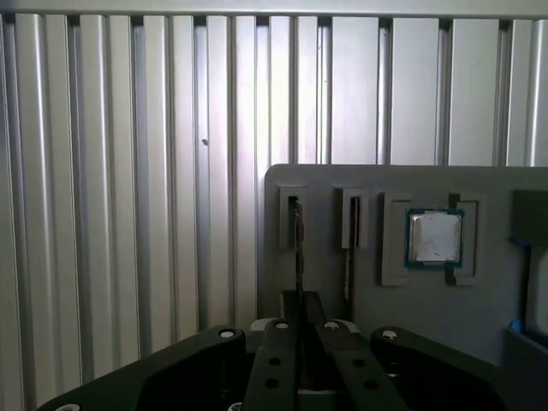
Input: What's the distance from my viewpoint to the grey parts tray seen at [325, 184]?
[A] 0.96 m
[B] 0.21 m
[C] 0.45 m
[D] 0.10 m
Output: B
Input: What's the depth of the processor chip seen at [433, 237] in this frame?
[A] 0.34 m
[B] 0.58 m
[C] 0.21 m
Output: C
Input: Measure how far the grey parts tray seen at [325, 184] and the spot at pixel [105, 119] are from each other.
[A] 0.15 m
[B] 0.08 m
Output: A
